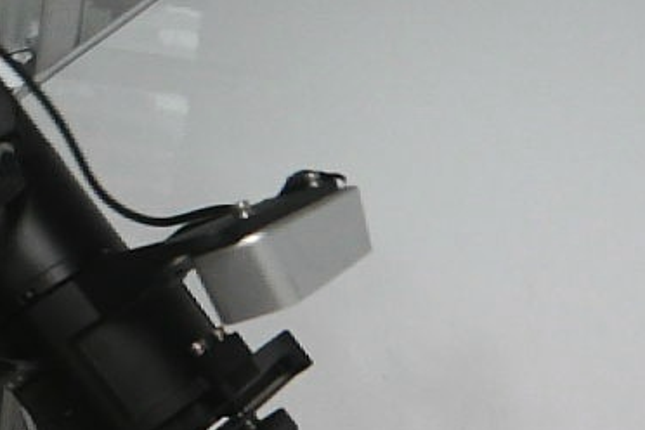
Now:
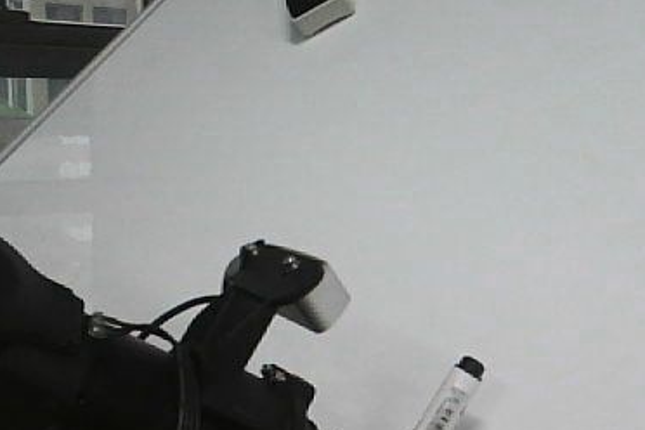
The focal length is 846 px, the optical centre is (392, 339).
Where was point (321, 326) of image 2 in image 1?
moved
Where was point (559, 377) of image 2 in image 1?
out of view
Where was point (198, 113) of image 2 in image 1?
[323, 21]
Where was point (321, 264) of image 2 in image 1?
moved
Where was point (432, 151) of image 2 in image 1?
[564, 114]
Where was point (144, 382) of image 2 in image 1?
moved
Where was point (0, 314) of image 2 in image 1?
moved
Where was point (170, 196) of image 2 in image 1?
[280, 103]
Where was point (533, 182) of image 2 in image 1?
out of view
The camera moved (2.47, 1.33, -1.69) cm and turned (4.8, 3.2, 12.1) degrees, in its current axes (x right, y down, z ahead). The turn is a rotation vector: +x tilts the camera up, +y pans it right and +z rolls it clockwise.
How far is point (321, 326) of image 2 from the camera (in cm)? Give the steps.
Match in image 1: it moved, so can't triangulate
Estimated depth ≈ 35.3 cm
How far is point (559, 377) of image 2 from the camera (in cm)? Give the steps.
Match in image 1: out of view, so can't triangulate
Estimated depth ≈ 43.3 cm
